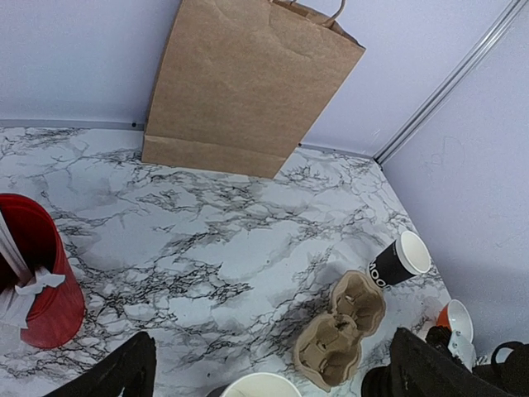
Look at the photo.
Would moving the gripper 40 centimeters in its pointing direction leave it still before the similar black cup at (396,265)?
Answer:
Nope
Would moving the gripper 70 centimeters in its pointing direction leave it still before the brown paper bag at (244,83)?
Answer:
Nope
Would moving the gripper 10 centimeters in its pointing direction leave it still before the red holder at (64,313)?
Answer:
Nope
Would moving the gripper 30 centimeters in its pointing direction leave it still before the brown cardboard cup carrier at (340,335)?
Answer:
Nope
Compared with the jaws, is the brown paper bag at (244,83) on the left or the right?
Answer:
Left
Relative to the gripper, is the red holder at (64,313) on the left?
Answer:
Yep
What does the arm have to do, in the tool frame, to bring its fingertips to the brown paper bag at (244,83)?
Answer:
Left: 3.7 centimeters, then up: 8.8 centimeters, then forward: 33.0 centimeters
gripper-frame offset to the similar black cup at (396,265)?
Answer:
Right: 22.3 centimeters, then down: 20.1 centimeters, then forward: 30.6 centimeters
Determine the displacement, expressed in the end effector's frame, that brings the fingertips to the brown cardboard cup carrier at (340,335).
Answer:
Right: 10.1 centimeters, then down: 24.0 centimeters, then forward: 19.3 centimeters
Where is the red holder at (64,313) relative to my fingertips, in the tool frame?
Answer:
Left: 19.1 centimeters, then down: 8.7 centimeters, then forward: 7.4 centimeters
